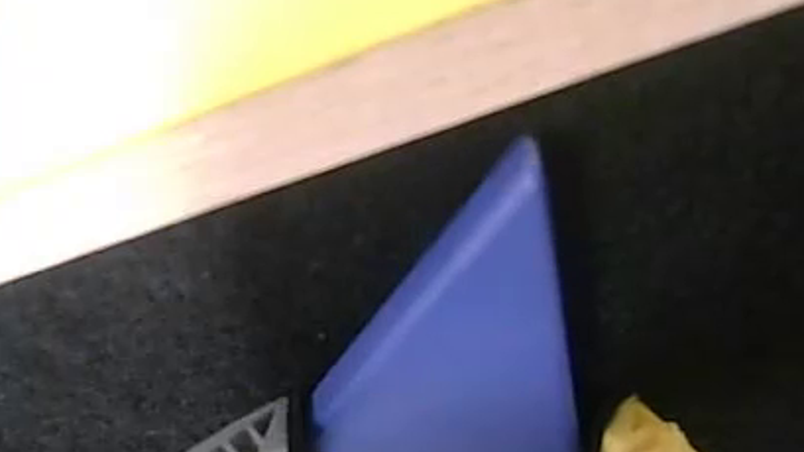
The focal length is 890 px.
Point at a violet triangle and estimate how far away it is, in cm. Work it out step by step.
Pixel: (468, 362)
Opposite edges: (318, 383), (570, 350)
Size in the image = sqrt((570 - 318)^2 + (383 - 350)^2) = 254 px
True size ≈ 3.2 cm
Distance = focal length * true size / size in the image = 890 * 3.2 / 254 = 11.2 cm
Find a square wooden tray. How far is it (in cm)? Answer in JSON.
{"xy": [388, 97], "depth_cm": 8.6}
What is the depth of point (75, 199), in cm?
9.6
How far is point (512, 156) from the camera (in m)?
0.10
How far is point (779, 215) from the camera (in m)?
0.10
